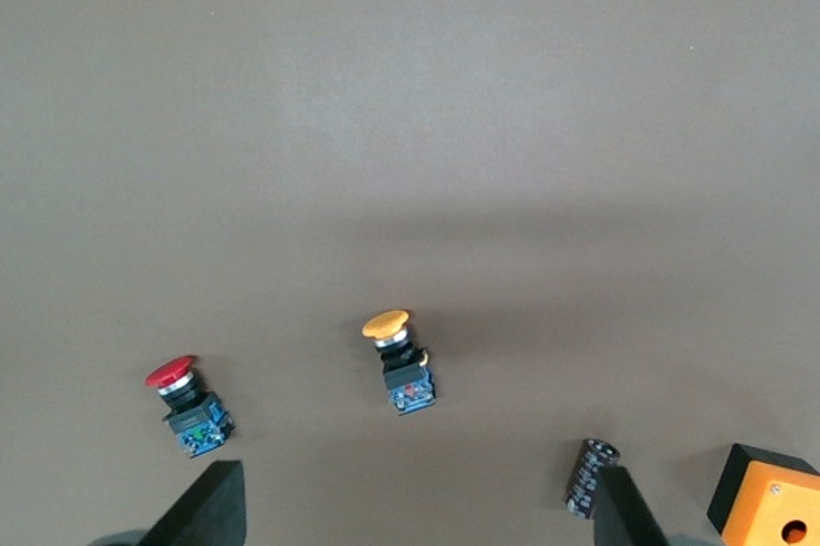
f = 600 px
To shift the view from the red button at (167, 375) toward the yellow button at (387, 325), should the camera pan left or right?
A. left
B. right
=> B
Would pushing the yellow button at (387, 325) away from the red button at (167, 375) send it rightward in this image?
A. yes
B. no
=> A
